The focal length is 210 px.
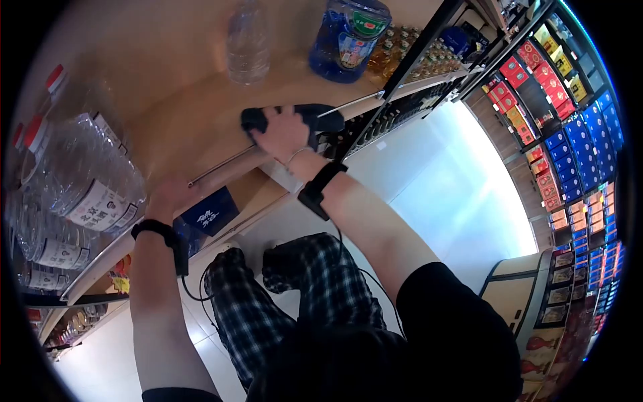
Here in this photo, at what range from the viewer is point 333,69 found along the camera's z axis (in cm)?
52.4

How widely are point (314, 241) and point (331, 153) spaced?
0.533 m

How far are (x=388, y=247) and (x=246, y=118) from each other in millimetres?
341

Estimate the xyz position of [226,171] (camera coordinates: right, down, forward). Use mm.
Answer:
(-186, -46, 388)

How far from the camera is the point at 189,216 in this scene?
0.545 m

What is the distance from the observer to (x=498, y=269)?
1.333m

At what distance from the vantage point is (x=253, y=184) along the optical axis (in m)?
1.030

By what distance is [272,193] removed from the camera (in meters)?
0.931

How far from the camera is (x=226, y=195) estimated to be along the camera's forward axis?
2.143ft

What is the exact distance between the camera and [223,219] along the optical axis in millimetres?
757

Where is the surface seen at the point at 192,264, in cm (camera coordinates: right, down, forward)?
(-54.6, 31.0, 73.4)

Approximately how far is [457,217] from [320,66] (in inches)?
61.74

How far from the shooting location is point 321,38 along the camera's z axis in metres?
0.456

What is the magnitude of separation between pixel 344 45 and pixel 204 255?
3.095 feet

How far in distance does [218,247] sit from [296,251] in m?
0.433

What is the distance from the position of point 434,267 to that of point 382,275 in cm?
7.6

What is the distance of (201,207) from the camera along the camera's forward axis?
0.566 m

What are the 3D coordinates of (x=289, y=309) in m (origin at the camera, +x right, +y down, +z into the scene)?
(-0.133, 0.547, 0.852)
